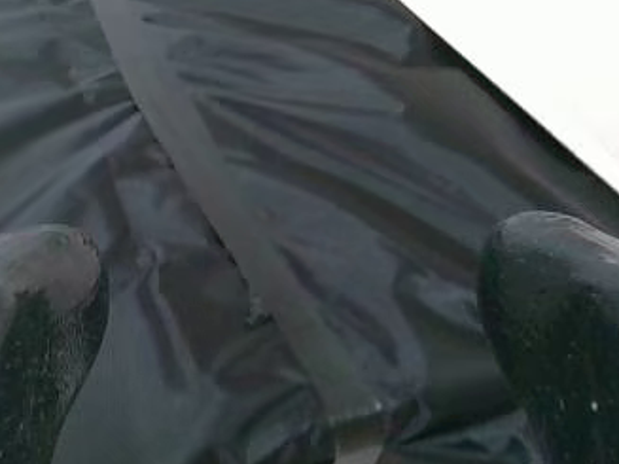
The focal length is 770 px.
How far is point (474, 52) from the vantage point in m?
0.332

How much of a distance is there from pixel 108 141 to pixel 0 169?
0.038 m

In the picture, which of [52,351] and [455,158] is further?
[455,158]

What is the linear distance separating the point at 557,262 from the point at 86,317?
5.4 cm

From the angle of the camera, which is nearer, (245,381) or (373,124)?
(245,381)

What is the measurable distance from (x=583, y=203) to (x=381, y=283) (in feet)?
0.255

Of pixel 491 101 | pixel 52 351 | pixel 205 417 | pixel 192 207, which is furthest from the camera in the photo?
pixel 491 101

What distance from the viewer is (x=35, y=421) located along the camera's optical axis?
74 millimetres

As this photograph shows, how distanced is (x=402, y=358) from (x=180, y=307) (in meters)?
0.058

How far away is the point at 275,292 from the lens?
0.206 metres

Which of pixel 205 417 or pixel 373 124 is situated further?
pixel 373 124

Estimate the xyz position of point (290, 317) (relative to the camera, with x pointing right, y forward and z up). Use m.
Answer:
(-0.005, 0.200, -0.022)

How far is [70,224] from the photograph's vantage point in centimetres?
22.4

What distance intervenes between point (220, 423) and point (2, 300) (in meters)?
0.111

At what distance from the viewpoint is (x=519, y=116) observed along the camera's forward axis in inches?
11.36

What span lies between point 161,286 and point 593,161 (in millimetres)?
152

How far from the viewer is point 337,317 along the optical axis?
7.90 inches

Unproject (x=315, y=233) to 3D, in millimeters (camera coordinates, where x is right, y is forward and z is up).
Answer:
(1, 225, -1)

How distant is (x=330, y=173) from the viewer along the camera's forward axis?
0.249 metres

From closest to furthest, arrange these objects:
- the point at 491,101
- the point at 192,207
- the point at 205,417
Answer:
the point at 205,417, the point at 192,207, the point at 491,101

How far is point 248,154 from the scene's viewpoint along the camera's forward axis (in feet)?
0.843

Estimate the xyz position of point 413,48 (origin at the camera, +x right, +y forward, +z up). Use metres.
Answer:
(0.044, 0.333, 0.079)

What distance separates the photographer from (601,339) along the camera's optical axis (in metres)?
0.075
